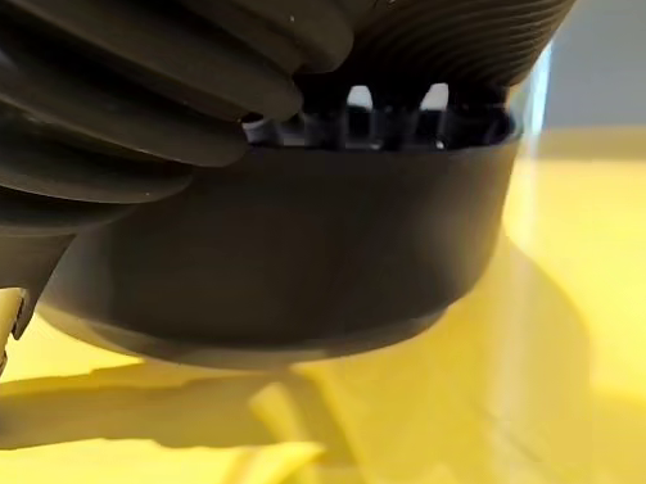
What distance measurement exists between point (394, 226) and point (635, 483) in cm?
7.3

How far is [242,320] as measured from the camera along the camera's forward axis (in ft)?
0.330

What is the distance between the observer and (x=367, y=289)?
0.103 m

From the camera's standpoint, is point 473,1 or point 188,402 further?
point 188,402

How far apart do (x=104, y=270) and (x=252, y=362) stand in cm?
4.5

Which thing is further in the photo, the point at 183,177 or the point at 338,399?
the point at 338,399

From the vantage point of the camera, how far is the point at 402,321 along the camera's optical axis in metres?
0.111

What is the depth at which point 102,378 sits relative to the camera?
118 millimetres

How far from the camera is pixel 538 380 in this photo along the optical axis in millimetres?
100

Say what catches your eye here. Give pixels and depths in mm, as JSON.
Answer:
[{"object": "black housing", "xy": [281, 250], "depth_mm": 95}]

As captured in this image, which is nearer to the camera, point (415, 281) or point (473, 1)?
point (473, 1)

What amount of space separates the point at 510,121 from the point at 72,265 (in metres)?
0.133

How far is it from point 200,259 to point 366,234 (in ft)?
0.135

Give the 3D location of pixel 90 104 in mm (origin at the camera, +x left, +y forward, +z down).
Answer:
(28, 49, -17)

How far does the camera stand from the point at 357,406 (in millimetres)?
99

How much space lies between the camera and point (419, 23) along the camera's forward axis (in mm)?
80

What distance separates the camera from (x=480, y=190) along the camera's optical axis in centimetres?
10.8

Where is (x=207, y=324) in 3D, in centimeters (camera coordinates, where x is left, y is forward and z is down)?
(3.0, 10.0, 2.1)
